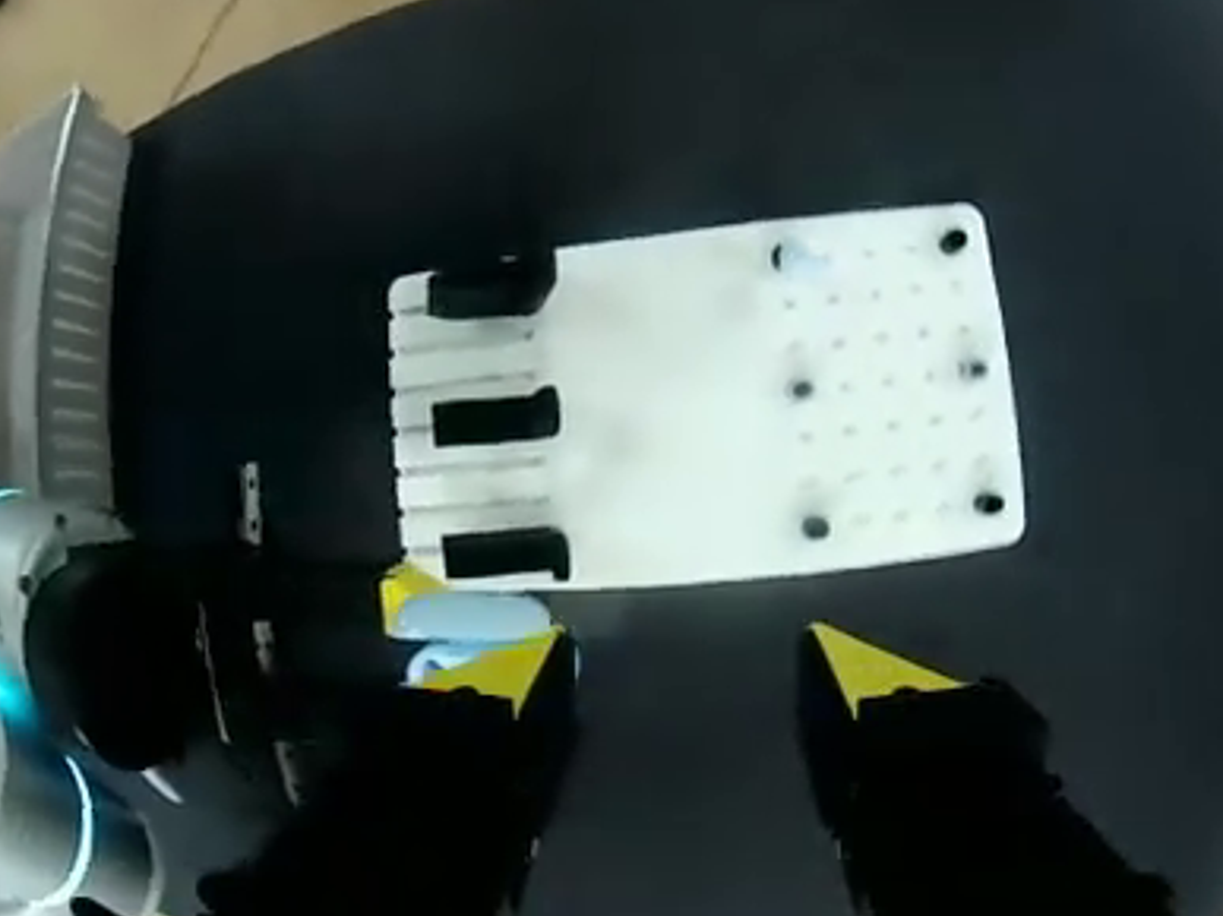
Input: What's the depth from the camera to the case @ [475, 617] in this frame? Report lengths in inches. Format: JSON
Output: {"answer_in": 6.9}
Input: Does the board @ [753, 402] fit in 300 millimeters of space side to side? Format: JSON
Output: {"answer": true}
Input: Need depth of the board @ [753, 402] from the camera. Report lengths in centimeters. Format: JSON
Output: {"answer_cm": 29.5}
